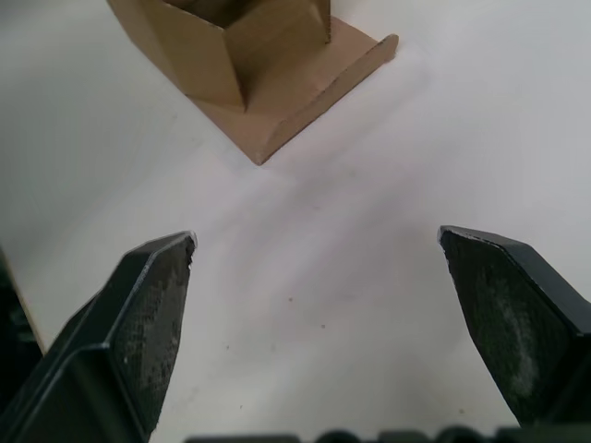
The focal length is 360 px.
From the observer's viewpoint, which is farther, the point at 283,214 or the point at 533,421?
the point at 283,214

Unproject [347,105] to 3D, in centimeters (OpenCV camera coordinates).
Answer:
(2.4, -5.4, 17.2)

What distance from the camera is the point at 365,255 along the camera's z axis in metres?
0.138

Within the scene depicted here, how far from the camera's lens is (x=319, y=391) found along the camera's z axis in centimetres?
11.9

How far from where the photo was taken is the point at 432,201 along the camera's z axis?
14.3 cm

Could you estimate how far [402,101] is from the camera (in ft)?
0.553

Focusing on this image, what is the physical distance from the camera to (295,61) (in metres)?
0.188

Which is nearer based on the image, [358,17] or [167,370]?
[167,370]

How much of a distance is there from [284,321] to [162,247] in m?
0.066

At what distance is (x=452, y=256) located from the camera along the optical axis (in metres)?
0.098

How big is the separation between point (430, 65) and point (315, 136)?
68 millimetres

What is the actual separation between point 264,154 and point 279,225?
0.122 feet

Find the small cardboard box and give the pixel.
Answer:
[250,55]

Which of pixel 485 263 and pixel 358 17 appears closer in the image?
pixel 485 263

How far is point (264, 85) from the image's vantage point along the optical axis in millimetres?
185

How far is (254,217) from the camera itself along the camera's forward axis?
153mm

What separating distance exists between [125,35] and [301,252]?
0.572 feet

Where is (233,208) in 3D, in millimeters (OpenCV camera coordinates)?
(-27, -5, 156)
